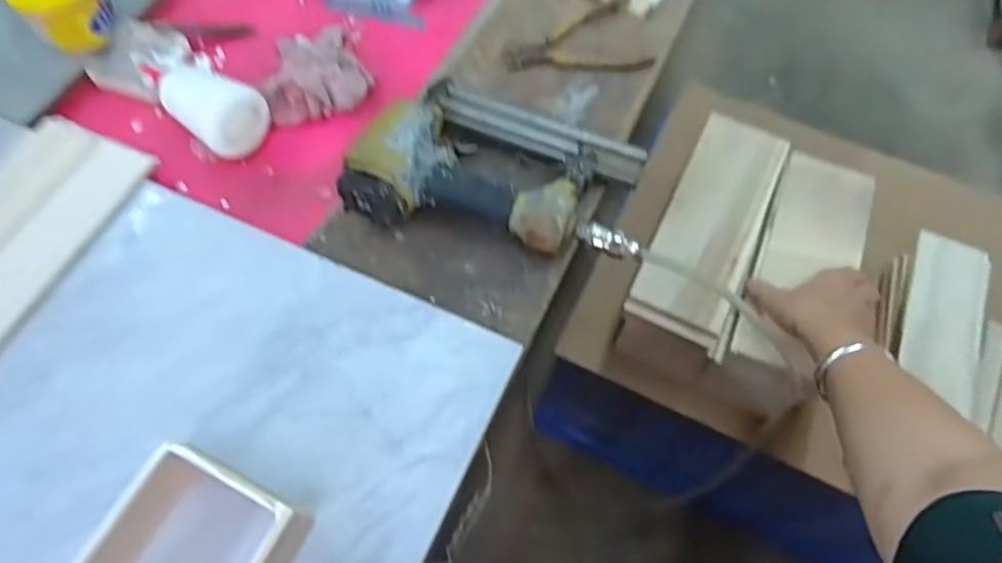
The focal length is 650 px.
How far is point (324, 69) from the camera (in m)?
0.620
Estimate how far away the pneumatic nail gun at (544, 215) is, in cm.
56.3
